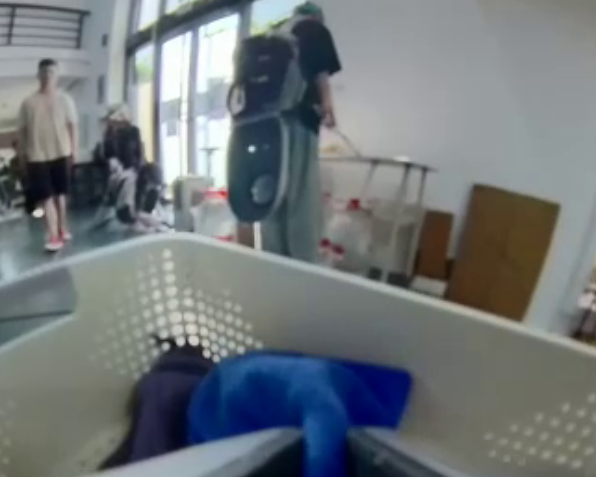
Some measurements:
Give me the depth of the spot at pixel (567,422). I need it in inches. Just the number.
3.4
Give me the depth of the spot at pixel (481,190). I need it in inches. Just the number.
64.8
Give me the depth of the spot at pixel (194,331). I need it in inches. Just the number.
8.9
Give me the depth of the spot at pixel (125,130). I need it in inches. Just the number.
133.4
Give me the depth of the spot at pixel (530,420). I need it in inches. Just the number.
3.9
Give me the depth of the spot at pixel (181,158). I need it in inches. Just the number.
137.7
